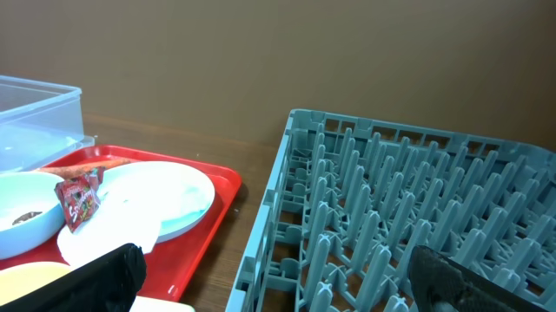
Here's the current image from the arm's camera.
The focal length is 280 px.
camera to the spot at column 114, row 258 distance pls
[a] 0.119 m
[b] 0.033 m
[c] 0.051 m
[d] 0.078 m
[d]
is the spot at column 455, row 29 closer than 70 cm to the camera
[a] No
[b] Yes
[b]
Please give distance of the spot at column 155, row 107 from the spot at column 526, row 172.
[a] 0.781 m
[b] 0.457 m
[a]
